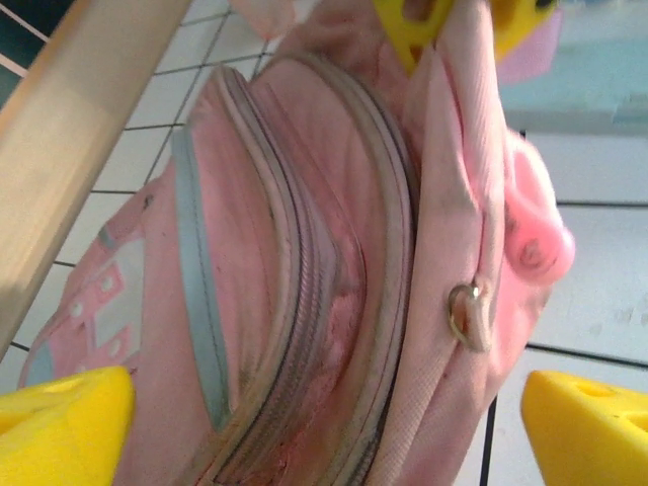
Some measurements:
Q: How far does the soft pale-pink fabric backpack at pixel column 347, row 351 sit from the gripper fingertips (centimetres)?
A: 1.9 cm.
